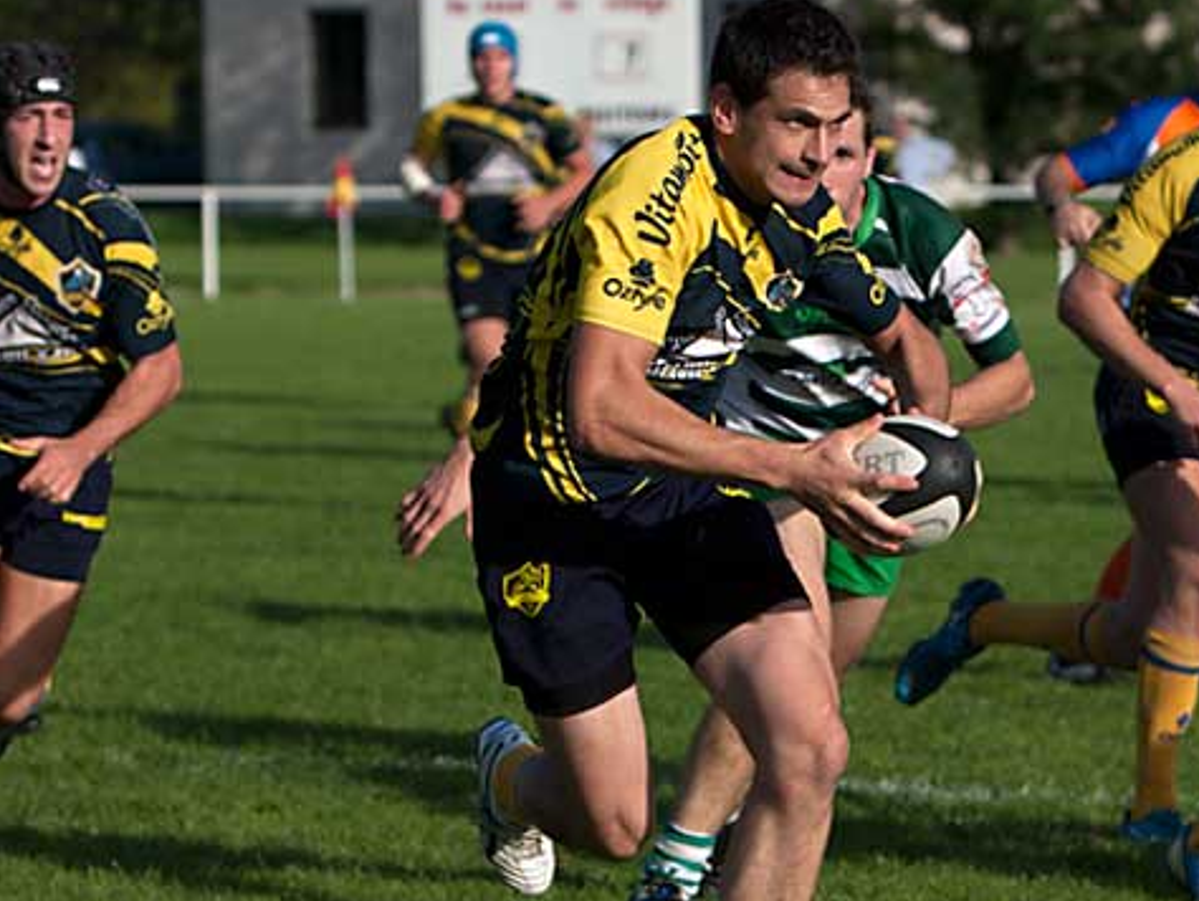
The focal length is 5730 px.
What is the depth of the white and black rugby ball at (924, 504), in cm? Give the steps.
Edges: (885, 417), (952, 536)
Physical span ≈ 24.2 cm
Apparent span = sqrt((952 - 885)^2 + (536 - 417)^2) = 137 px
Distance from the camera = focal length * physical span / apparent span = 5730 * 24.2 / 137 = 1012.2 cm
